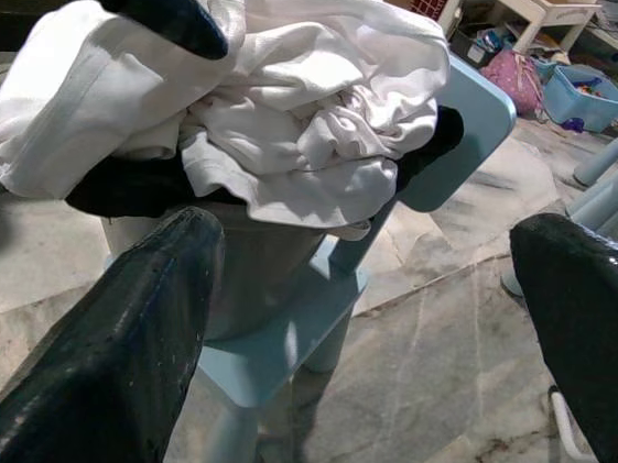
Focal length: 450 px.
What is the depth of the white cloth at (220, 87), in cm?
34.4
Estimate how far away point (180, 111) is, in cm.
31.7
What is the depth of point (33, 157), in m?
0.26
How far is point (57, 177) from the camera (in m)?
0.28
